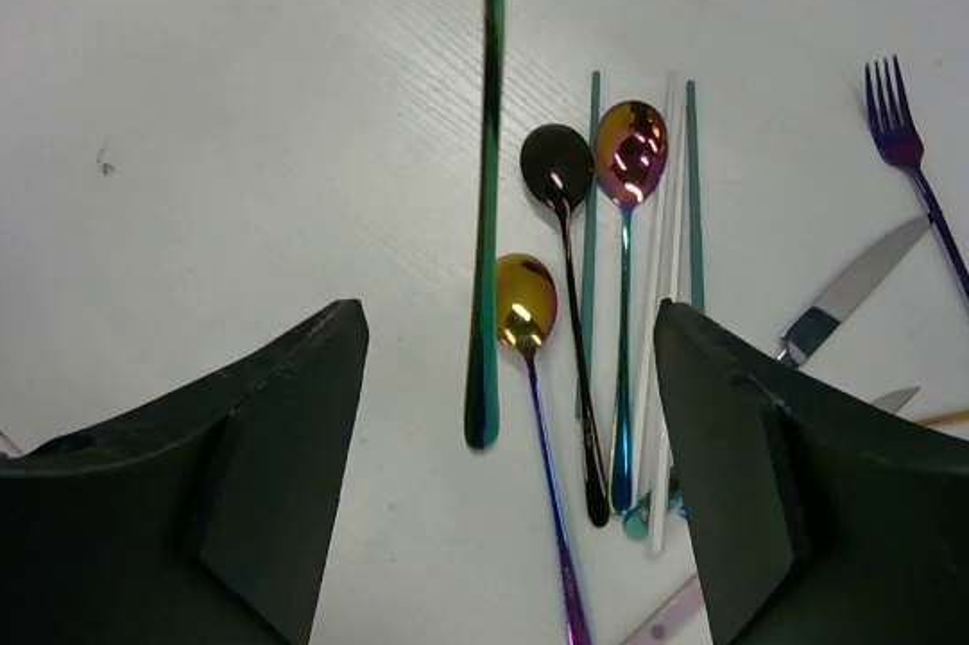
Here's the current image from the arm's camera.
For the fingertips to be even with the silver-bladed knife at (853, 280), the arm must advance 5.3 inches.
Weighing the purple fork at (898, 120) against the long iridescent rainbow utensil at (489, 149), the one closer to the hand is the long iridescent rainbow utensil.
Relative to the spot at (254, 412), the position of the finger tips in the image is higher.
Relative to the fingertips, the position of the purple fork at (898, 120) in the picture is higher.
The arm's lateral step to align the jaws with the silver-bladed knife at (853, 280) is 7.1 inches to the right.
